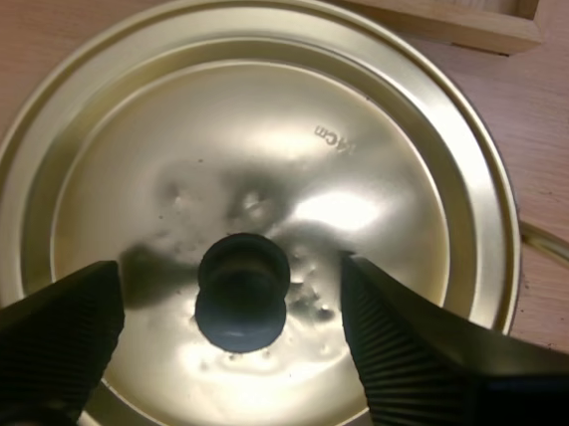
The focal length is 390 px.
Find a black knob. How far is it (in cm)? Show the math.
Position in the image: (242, 290)
Edge pixels: (199, 289), (285, 296)
Apparent size = sqrt((285 - 199)**2 + (296 - 289)**2) = 86 px
Physical size ~ 2.3 cm
Distance from the camera = focal length * physical size / apparent size = 390 * 2.3 / 86 = 10.4 cm
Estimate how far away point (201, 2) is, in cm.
11.1
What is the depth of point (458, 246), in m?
0.13
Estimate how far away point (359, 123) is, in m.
0.12
